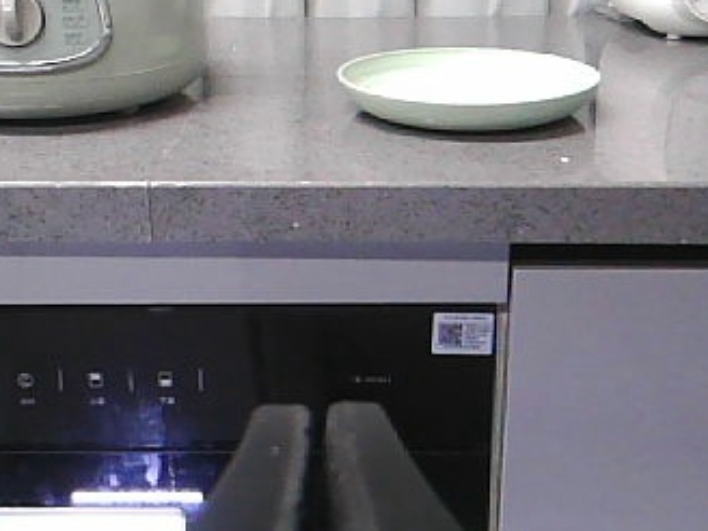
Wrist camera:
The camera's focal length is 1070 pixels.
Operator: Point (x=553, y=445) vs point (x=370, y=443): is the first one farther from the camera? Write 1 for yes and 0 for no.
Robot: 1
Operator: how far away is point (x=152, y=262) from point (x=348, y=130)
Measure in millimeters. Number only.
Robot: 180
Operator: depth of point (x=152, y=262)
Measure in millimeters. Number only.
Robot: 687
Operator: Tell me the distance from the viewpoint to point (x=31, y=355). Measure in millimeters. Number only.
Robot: 715
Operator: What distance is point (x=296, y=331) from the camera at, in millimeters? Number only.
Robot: 710
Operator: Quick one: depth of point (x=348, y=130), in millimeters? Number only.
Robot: 772
